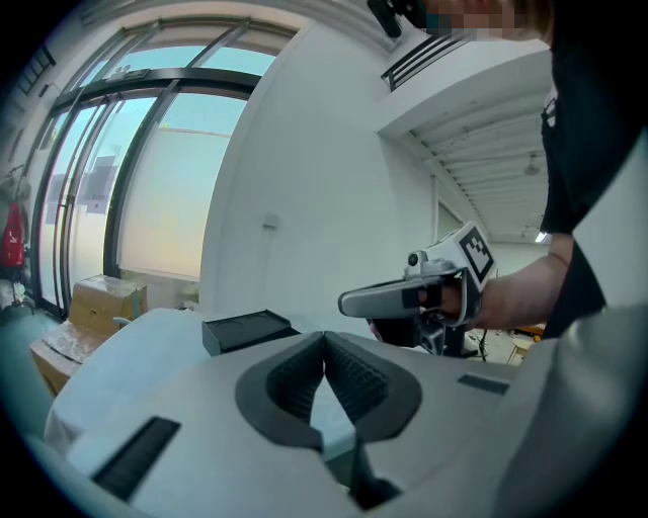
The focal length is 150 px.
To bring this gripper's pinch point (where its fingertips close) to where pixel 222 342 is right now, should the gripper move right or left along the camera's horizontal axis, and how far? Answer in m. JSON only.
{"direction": "left", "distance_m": 0.256}

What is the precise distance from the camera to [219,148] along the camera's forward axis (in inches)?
37.80

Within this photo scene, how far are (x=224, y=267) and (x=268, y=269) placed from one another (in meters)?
0.27

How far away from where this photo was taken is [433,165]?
165.1cm

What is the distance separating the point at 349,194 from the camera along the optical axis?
3.767 feet

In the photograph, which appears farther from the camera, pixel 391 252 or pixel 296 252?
pixel 391 252

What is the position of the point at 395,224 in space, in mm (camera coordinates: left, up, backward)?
(-693, 330, -1397)

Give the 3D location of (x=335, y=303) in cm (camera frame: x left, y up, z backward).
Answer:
(-8.6, -34.7, -113.9)

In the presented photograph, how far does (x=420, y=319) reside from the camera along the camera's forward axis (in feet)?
0.51

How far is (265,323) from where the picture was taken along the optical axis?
1.537ft

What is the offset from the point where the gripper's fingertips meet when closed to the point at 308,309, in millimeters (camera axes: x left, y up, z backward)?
(121, -310, -934)

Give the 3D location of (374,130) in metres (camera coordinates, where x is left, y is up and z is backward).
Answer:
(-0.509, 1.312, -1.256)

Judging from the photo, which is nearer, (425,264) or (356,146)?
(425,264)

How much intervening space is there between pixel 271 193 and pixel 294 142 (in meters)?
0.44

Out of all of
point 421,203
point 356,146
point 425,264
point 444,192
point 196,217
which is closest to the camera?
point 425,264

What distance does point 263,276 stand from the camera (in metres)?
0.91

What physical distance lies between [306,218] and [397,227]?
935mm

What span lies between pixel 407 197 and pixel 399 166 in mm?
358

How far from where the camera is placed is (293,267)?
0.99 metres

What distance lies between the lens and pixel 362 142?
1.19 m

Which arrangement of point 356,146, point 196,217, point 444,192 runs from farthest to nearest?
1. point 444,192
2. point 356,146
3. point 196,217

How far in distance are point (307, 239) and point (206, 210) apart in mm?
827

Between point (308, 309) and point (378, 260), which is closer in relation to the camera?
point (308, 309)

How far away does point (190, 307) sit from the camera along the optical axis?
46.32 inches

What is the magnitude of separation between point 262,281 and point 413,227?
1595mm

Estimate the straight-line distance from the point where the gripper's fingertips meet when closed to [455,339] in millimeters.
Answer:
133

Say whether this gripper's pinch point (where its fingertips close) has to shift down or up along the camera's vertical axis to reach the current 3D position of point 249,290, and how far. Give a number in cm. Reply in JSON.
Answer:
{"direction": "down", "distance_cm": 15.0}
